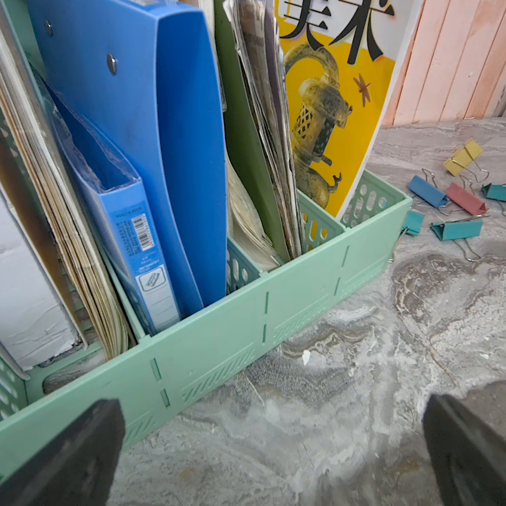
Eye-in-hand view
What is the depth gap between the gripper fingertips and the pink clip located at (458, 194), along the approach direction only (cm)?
34.3 cm
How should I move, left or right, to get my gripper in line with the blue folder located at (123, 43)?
left
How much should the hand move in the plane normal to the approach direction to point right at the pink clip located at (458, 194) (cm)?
right 25.1 cm, down 7.2 cm
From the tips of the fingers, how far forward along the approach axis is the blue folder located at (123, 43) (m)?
0.081 m
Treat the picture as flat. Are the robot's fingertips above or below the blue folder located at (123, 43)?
below
